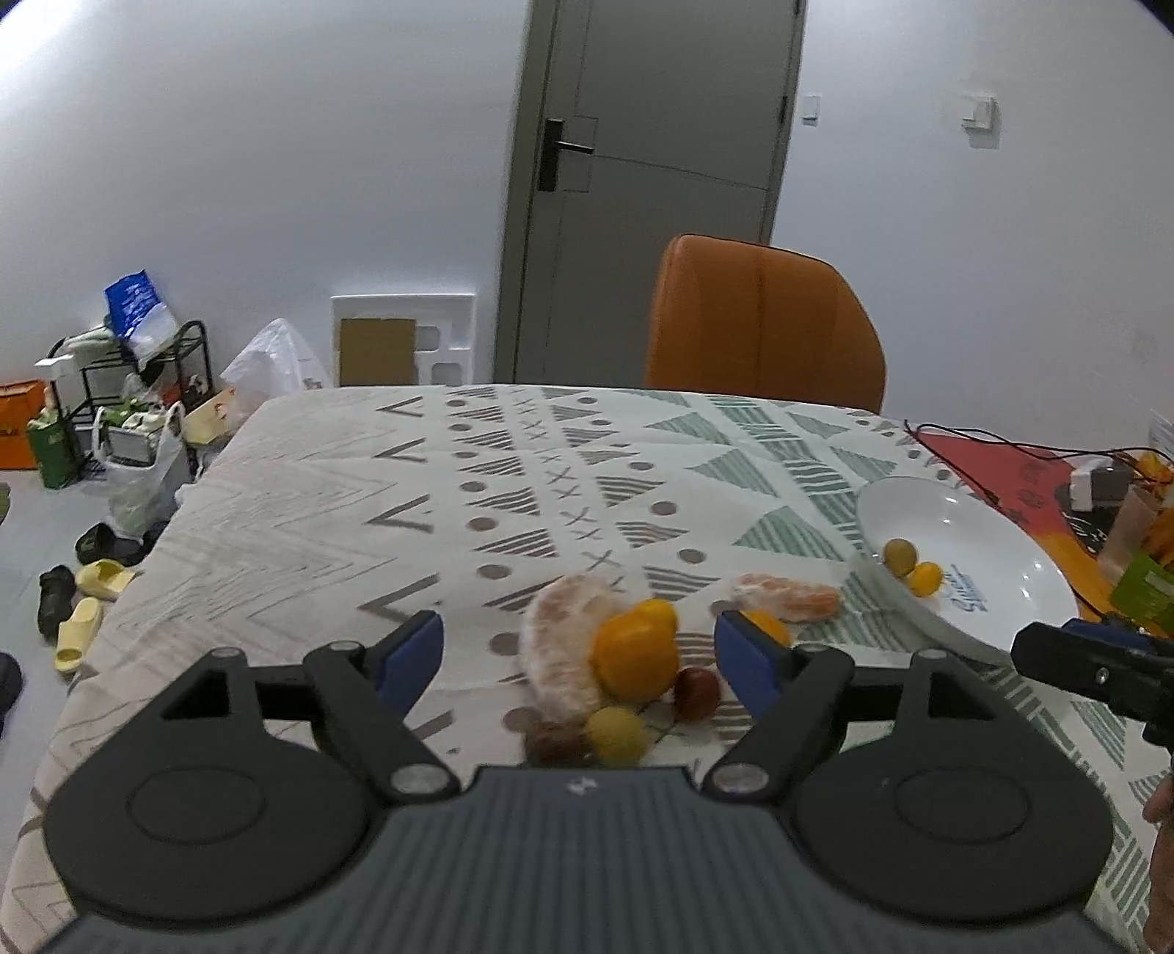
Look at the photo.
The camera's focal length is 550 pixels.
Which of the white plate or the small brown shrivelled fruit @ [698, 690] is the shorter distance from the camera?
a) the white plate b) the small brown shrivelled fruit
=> b) the small brown shrivelled fruit
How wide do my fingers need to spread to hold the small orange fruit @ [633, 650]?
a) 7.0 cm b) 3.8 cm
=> b) 3.8 cm
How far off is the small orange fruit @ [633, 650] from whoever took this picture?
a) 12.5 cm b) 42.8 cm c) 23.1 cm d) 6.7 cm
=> c) 23.1 cm
